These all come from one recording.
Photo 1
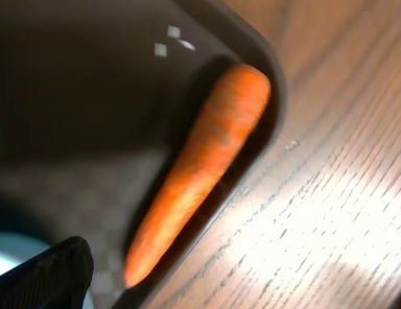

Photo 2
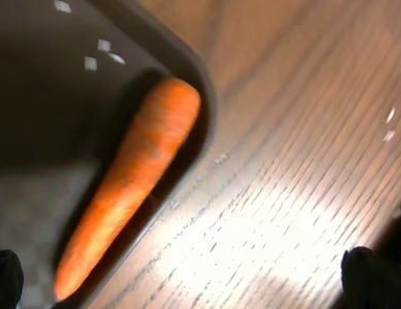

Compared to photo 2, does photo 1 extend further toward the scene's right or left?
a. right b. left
b
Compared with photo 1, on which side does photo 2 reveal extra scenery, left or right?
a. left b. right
b
